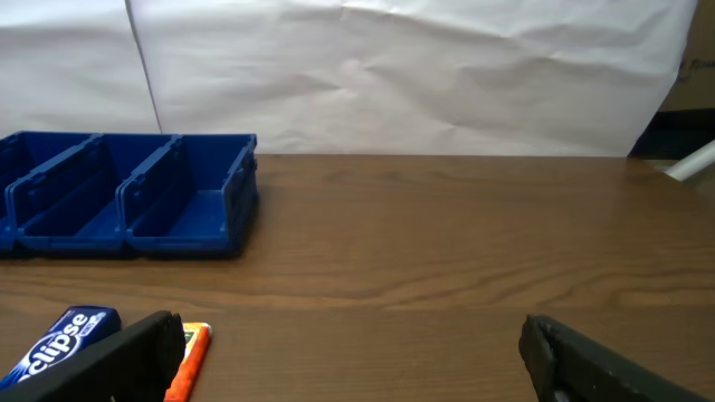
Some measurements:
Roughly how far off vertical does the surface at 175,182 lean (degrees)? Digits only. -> 0
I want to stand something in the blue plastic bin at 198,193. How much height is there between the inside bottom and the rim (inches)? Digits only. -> 3.1
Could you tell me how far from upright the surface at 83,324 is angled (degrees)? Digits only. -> 85
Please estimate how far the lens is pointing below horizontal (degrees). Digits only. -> 30
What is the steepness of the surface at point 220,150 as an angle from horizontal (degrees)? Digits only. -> 87
